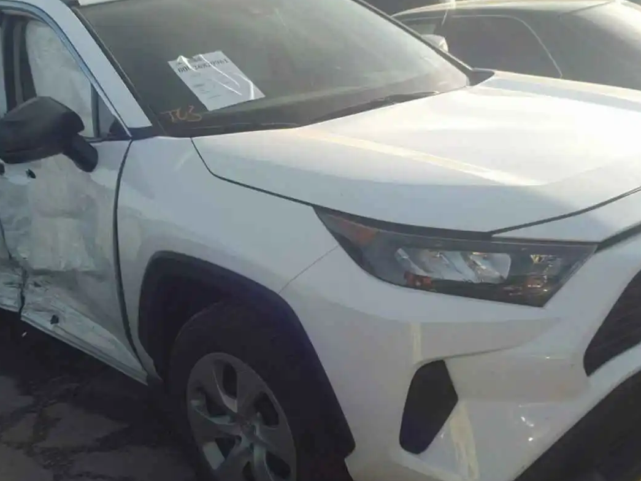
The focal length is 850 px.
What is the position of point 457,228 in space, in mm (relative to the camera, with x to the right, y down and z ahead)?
(339, -29, 2099)

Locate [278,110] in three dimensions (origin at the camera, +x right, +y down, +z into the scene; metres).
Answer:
(-0.14, -0.44, 2.93)

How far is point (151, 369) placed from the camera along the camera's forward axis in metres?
2.97

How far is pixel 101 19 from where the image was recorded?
10.3 feet

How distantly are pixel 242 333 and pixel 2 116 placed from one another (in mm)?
1457

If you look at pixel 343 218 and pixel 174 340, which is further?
pixel 174 340

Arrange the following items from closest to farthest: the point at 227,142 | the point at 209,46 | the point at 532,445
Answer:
the point at 532,445
the point at 227,142
the point at 209,46

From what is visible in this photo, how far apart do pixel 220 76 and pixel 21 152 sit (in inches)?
28.7

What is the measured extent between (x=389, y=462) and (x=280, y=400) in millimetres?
360

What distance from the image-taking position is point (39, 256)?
134 inches

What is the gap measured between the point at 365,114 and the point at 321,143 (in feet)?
1.43

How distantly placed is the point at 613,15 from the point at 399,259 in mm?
3993

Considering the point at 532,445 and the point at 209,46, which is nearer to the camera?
the point at 532,445

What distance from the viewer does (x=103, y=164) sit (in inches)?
113

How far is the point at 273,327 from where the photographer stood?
2.36 metres

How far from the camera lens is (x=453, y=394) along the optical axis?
207cm

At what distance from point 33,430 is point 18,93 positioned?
139 cm

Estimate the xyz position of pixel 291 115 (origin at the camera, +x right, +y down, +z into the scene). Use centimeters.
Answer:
(-10, -42, 291)

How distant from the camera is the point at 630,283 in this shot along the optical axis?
2120mm

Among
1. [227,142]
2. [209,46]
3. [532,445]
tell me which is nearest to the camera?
[532,445]

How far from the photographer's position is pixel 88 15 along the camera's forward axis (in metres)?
3.14

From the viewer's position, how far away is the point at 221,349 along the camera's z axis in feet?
8.14

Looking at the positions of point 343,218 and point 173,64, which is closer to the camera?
point 343,218
